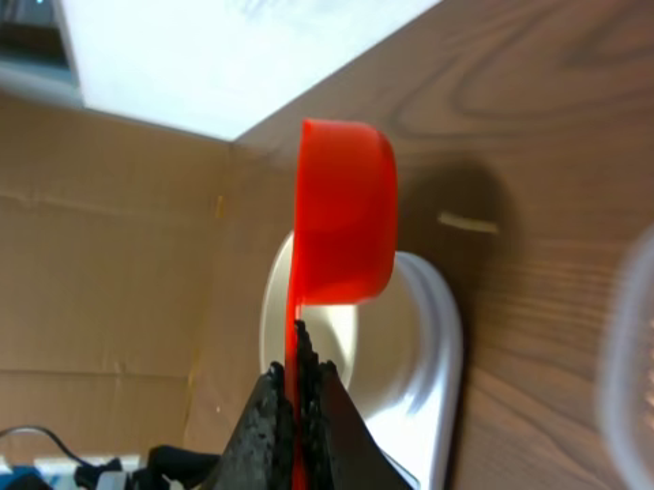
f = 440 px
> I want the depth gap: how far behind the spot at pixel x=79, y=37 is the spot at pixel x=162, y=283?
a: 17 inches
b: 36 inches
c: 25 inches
a
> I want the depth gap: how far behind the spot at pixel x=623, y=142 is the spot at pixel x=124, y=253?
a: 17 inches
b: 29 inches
b
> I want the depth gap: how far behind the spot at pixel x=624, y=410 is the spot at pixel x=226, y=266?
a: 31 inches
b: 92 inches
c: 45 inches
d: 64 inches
a
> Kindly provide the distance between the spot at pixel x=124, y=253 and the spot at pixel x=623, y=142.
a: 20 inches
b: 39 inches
b
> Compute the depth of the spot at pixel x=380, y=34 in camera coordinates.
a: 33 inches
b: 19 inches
b
